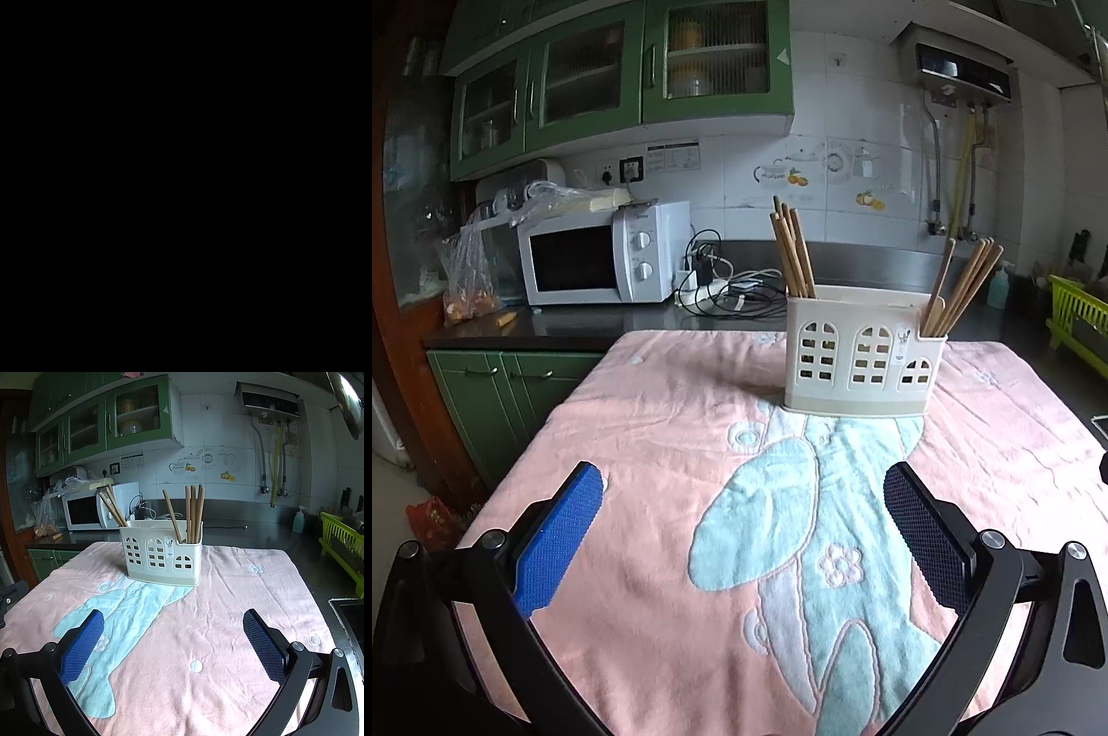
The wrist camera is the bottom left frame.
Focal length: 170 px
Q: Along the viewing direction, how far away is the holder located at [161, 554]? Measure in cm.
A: Approximately 38.7 centimetres
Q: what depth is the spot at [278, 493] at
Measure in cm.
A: Approximately 95.3 centimetres
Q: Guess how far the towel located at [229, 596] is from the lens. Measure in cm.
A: Approximately 36.9 centimetres
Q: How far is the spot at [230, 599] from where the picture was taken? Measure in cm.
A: Approximately 35.8 centimetres
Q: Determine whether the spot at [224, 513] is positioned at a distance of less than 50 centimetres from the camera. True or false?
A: False
